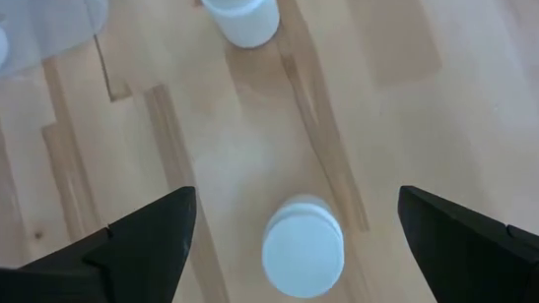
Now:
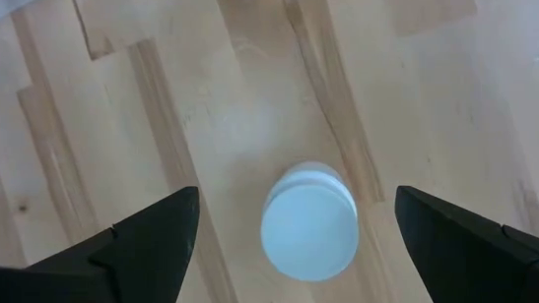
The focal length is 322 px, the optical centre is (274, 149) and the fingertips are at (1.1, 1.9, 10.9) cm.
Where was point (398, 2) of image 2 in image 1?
[378, 60]
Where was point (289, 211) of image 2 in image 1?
[286, 236]
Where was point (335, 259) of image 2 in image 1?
[324, 279]
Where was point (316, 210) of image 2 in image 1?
[309, 236]
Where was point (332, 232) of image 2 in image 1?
[322, 255]
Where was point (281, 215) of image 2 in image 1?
[279, 240]
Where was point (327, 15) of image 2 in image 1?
[318, 68]
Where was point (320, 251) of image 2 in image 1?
[312, 271]
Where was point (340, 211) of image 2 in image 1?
[330, 237]
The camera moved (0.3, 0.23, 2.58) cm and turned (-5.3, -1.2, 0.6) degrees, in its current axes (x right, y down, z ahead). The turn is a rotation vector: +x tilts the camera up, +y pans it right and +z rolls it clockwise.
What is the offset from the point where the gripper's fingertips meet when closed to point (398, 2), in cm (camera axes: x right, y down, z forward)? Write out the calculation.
In image 1: (378, 60)
Lens distortion: small
Without the rotation = (378, 60) rotated by (5.3, 1.2, -0.6) degrees = (388, 25)
Disparity in y = 25 - 2 = 23 px
Pixels from centre = 25 - 149 = -124 px
Depth = (focal length * move down - pixels from centre * move ahead) / disparity = (322 * 0.23 - (-124) * 2.58) / 23 = (74.06 - (-319.92)) / 23 = 393.98 / 23 = 17.1 cm
Right of the camera = (x - centre x) * depth / focal length = (398 - 274) * 17.1 / 322 = 6.6 cm
Down from the camera = (y - centre y) * depth / focal length = (2 - 149) * 17.1 / 322 = -7.8 cm
From the fingertips = (right, down, depth) - fingertips = (6.6, -7.8, 17.1) - (1.1, 1.9, 10.9) = (5.5, -9.7, 6.2) cm
Between the fingers? no
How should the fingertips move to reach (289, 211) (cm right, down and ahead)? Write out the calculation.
In image 1: (286, 236)
Lens distortion: small
Without the rotation = (286, 236) rotated by (5.3, 1.2, -0.6) degrees = (293, 205)
Disparity in y = 205 - 211 = -6 px, too small to triangulate
Depth by eye ~ 11.5 cm
Right of the camera = (x - centre x) * depth / focal length = (289 - 274) * 11.5 / 322 = 0.5 cm
Down from the camera = (y - centre y) * depth / focal length = (211 - 149) * 11.5 / 322 = 2.2 cm
From the fingertips = (right, down, depth) - fingertips = (0.5, 2.2, 11.5) - (1.1, 1.9, 10.9) = (-0.6, 0.3, 0.6) cm
Between the fingers? yes
